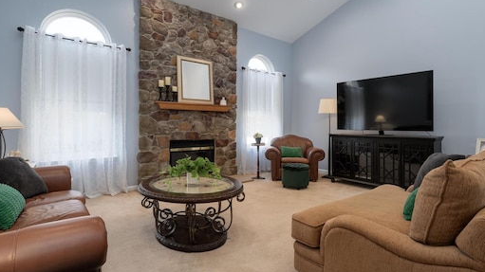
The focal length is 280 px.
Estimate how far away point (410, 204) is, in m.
1.767
